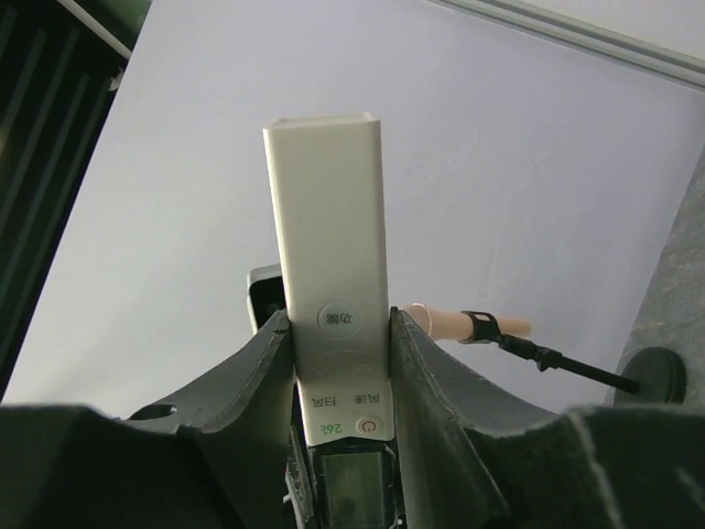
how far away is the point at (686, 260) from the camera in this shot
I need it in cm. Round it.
Approximately 61 cm.

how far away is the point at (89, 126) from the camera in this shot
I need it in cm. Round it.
Approximately 230 cm.

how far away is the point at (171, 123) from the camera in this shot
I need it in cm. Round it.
Approximately 83 cm.

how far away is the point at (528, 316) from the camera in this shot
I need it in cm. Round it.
Approximately 77 cm.

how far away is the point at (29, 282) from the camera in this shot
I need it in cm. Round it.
Approximately 232 cm.

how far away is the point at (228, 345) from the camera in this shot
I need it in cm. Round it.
Approximately 81 cm.

